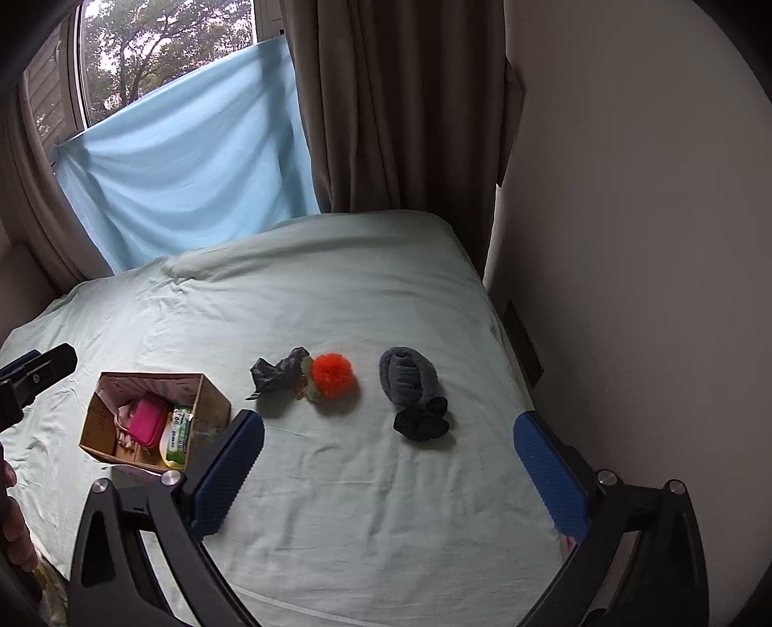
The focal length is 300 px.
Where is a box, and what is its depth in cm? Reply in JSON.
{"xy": [207, 423], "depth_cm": 37.2}
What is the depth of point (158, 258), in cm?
77.8
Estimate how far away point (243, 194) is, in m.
0.892
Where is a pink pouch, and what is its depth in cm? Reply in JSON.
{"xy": [148, 421], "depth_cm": 38.8}
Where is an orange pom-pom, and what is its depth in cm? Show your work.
Pixel: (331, 371)
Opposite edges: (325, 354), (339, 395)
Size in the image = sqrt((339 - 325)**2 + (395 - 354)**2) = 43 px
Actual size ~ 6.5 cm
Depth = focal length * actual size / size in the image = 300 * 6.5 / 43 = 45.3 cm
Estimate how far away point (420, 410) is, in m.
0.398
